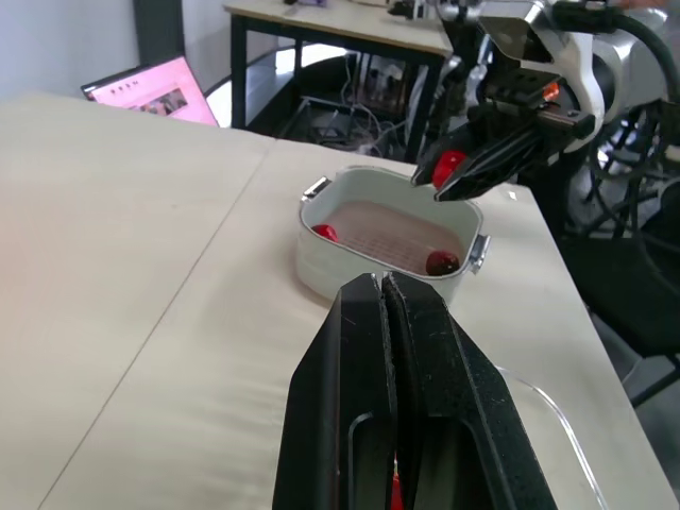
distance to pixel (352, 222) minus distance to pixel (273, 310) (meters): 0.07
the colander seen at (381, 224) depth from viewpoint (meters): 0.44
farther-by pixel (204, 221) vs pixel (226, 381) (meters): 0.14
pixel (208, 340) depth value (meters): 0.32
deeper object, pixel (574, 104) vs pixel (575, 371): pixel (575, 371)
point-to-point distance the colander seen at (381, 224)–pixel (352, 222) (meters): 0.03
distance from pixel (204, 221) to pixel (208, 340) (meters): 0.16
